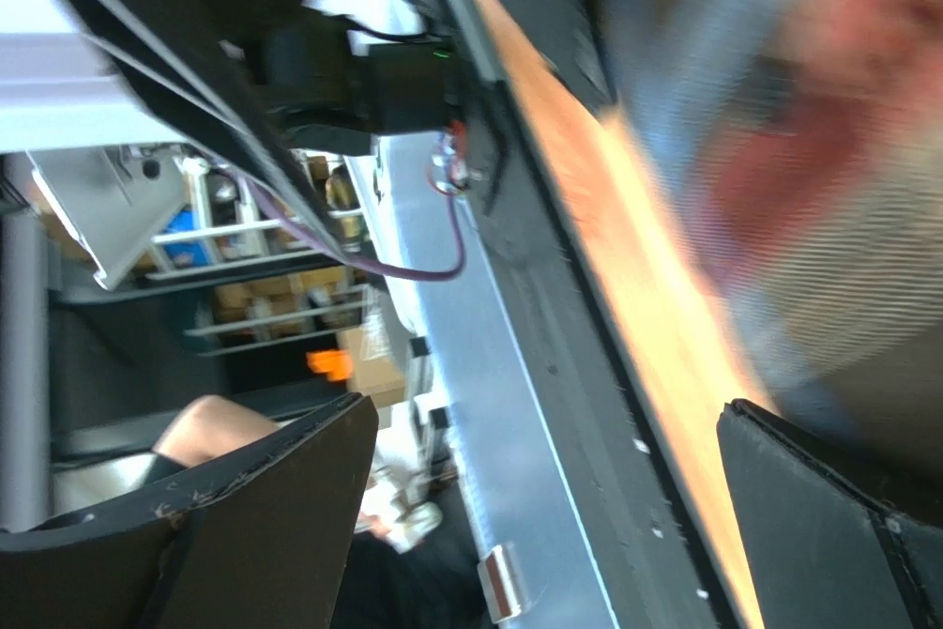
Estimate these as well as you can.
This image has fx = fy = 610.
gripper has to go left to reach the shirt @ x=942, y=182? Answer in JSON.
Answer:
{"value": false}
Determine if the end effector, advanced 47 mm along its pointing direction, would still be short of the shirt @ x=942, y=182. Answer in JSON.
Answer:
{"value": false}
